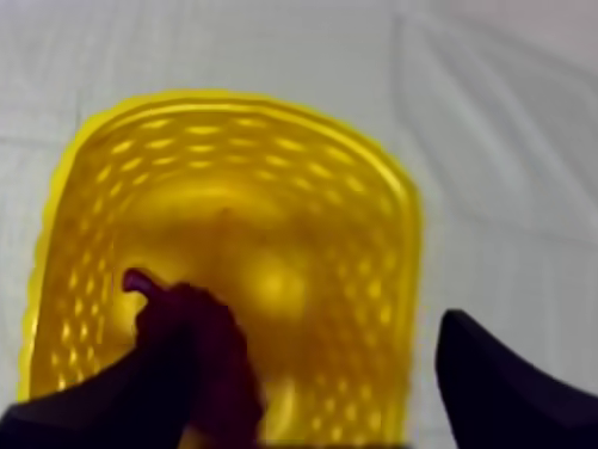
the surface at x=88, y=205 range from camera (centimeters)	21.6
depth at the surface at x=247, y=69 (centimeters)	34.4
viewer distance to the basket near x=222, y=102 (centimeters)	22.4
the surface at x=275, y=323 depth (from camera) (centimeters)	30.1
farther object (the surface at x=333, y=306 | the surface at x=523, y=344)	surface at x=523, y=344
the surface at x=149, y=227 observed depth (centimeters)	28.7
